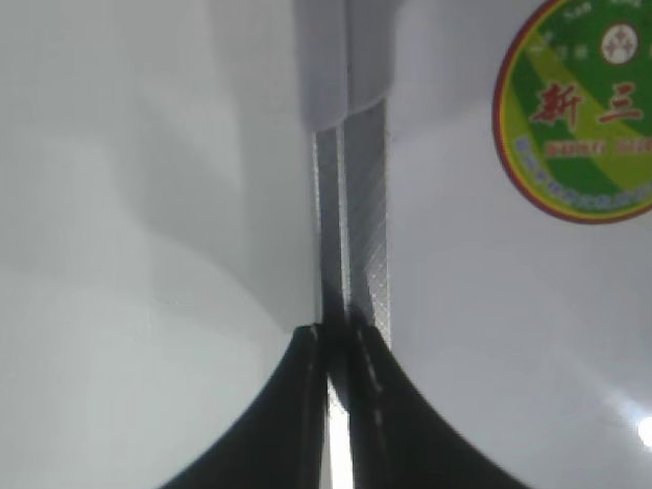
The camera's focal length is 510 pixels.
What's the depth of the surface at column 528, row 24 in this frame?
10.3 cm.
What's the distance from my viewpoint to the surface at column 275, row 136?
11.2 cm.
What's the depth to the surface at column 537, row 205?
11.6 cm.
Distance, the surface at column 416, row 143 to the surface at column 528, row 24?
3.2 cm.
Length of the straight line joining the surface at column 537, row 205 and the surface at column 241, row 53?
7.3 cm.
Need depth of the surface at column 62, row 383 from the camera.
12.3 cm.
